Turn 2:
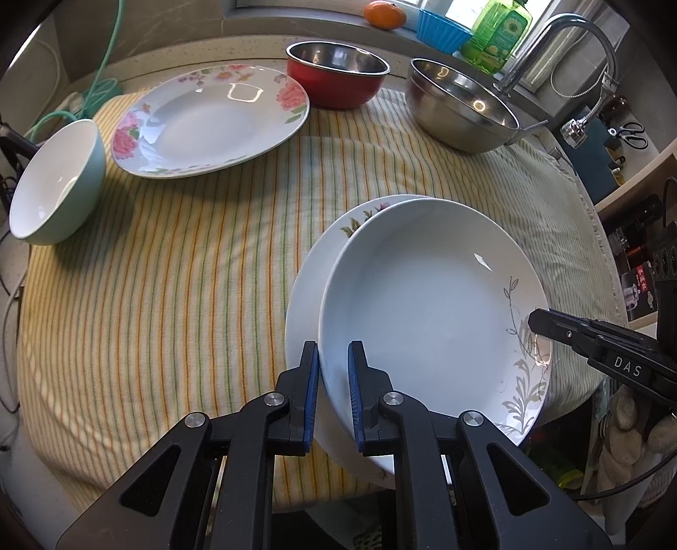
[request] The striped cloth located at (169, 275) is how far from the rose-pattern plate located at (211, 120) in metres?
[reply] 0.155 m.
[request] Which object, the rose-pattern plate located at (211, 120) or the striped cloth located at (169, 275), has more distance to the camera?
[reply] The rose-pattern plate.
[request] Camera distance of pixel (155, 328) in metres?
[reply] 0.136 m.
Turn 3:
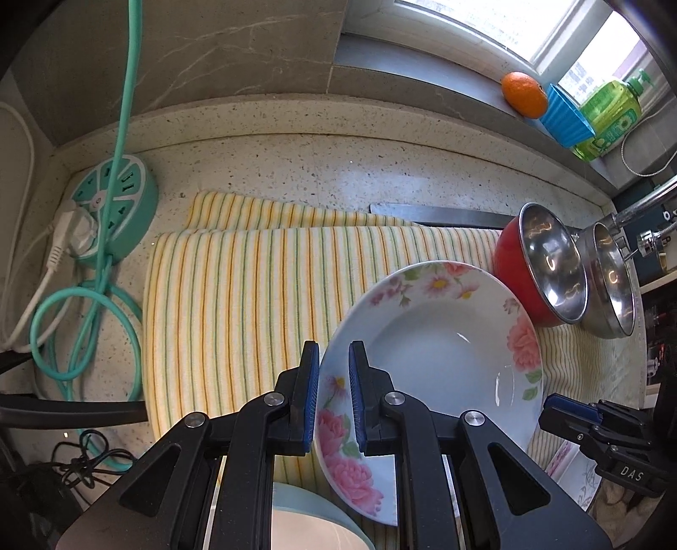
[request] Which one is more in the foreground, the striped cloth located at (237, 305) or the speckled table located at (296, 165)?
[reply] The striped cloth.
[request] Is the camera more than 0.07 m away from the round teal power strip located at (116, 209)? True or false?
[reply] True.
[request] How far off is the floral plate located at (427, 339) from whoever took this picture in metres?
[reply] 0.164 m.
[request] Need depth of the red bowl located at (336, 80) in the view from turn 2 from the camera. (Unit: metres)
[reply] 0.184 m.
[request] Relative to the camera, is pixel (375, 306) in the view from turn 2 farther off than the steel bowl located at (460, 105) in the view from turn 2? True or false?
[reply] False.
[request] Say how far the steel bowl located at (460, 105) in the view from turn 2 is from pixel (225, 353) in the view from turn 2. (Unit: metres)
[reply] 0.276 m.
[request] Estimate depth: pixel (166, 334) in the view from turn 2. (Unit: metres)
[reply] 0.137 m.
